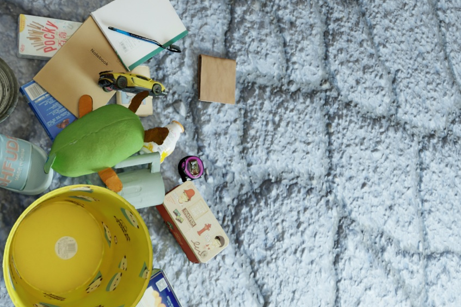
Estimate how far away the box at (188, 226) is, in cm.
110.0
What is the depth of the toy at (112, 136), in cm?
97.3
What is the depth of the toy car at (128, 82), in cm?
105.2
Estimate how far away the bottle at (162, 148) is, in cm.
109.8
